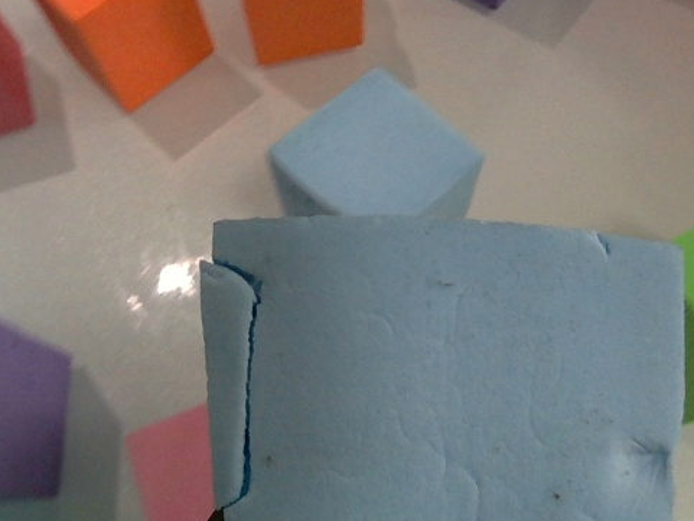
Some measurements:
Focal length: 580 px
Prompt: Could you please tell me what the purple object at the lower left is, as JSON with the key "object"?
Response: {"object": "block"}

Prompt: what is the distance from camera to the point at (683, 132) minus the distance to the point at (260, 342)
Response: 0.235 meters

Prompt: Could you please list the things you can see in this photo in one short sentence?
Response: There are orange, red, purple, pink, green and light blue blocks on a shiny pale surface, with a large, worn light blue foam piece up close.

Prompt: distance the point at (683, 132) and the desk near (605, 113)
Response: 0.040 meters

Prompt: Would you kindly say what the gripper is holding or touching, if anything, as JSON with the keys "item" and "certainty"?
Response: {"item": "light blue foam piece with a cracked edge", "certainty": "likely, but the gripper's fingers can't be clearly seen"}

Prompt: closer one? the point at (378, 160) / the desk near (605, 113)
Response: the point at (378, 160)

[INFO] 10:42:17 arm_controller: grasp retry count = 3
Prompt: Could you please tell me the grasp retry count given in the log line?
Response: The grasp retry count is 3.

